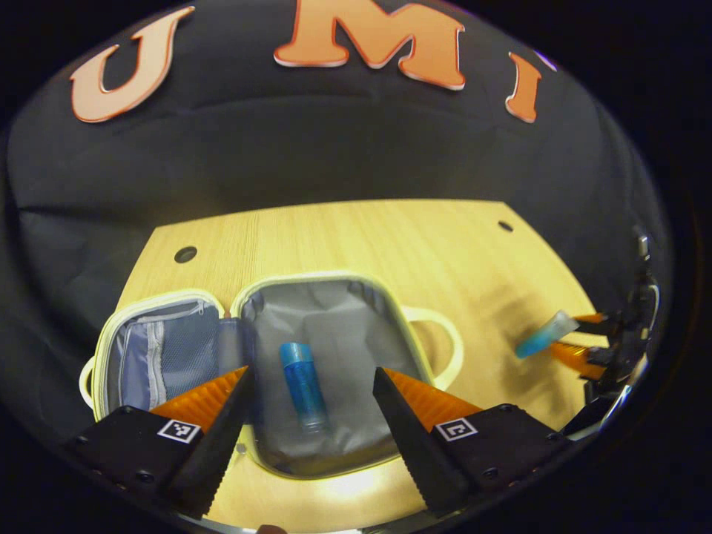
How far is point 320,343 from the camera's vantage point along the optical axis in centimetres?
32.5

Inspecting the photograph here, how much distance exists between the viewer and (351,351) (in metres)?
0.323

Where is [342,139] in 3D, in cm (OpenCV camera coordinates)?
(-1.5, -29.1, 41.4)

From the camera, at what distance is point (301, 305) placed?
0.356 meters

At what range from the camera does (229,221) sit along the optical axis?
52.4 centimetres

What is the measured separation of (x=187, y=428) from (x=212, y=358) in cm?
24.4

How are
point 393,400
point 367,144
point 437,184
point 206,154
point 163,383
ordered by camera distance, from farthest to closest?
point 437,184
point 367,144
point 206,154
point 163,383
point 393,400

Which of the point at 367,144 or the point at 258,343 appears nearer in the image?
the point at 258,343

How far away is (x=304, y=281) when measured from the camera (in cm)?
34.3

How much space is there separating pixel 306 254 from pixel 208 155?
31.2cm

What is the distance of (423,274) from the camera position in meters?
0.461

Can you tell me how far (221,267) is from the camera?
419 millimetres

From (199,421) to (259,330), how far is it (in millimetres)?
271

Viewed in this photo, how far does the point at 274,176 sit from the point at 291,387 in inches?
17.99

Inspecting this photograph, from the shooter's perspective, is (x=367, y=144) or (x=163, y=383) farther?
(x=367, y=144)

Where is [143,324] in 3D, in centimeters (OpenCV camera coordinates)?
(-33.3, 10.6, 25.4)

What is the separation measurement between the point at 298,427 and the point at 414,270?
0.370 m

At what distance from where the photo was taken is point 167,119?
247 millimetres

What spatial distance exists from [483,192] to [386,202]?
1.048ft

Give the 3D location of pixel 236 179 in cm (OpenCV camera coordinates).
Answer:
(-24.9, -21.8, 43.2)

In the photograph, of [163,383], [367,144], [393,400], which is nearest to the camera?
[393,400]

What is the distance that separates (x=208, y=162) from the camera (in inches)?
14.52

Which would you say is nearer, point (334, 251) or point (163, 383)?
point (163, 383)
